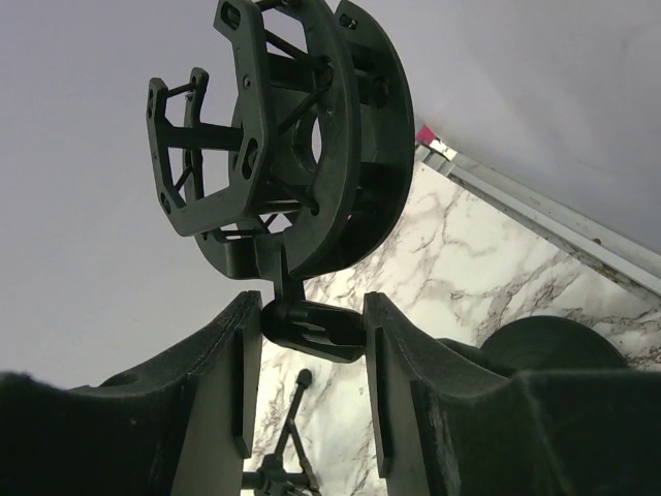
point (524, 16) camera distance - 165 millimeters
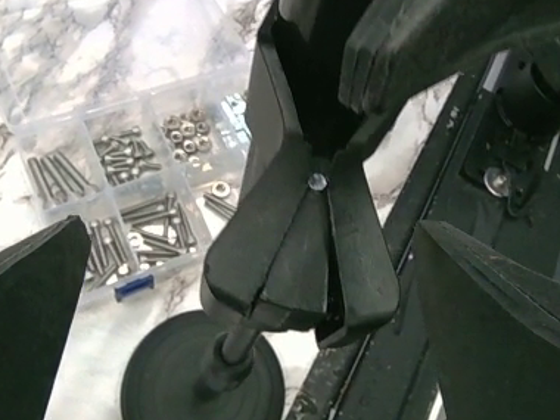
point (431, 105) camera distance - 549 millimeters
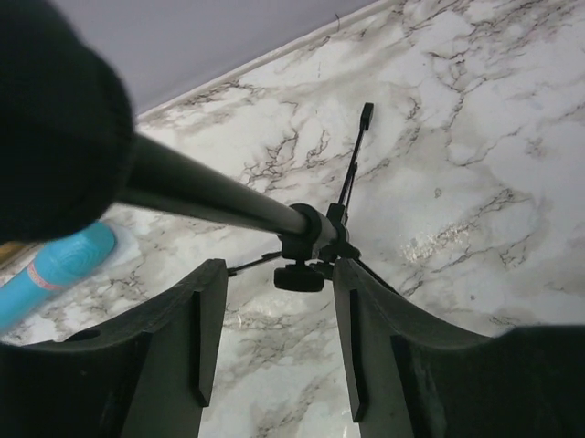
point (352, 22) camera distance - 315 millimeters
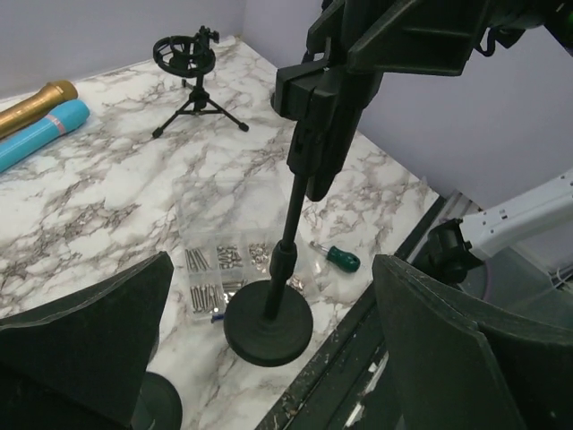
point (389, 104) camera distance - 858 millimeters
